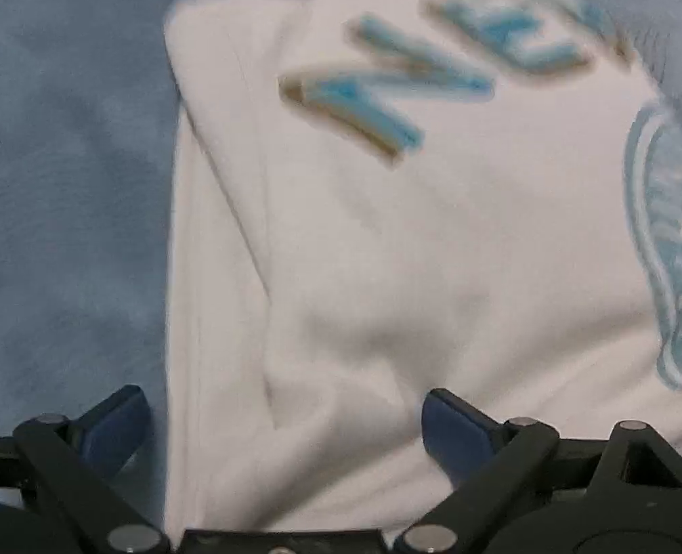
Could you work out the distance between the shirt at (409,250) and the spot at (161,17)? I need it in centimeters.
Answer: 26.0
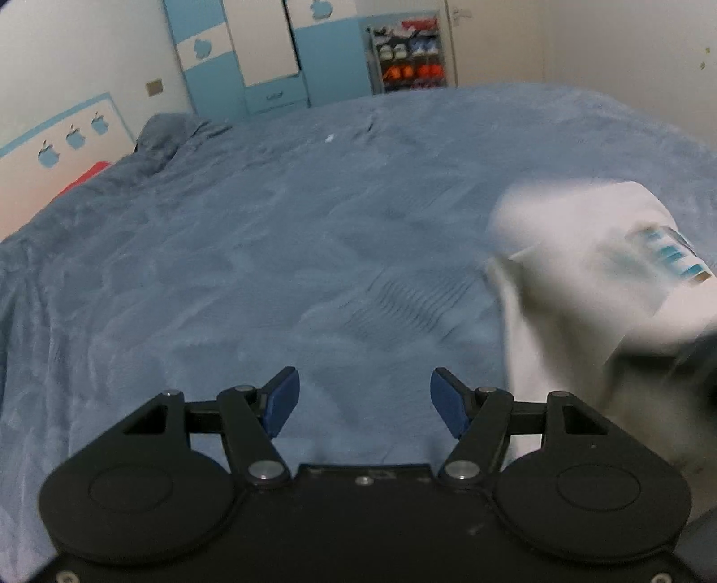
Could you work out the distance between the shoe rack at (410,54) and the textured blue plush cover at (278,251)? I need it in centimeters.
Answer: 213.6
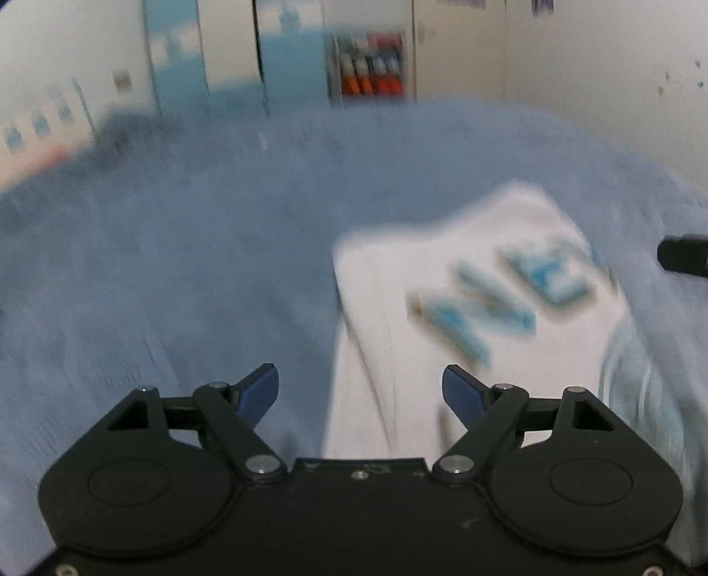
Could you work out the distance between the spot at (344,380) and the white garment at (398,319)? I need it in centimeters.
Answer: 6.7
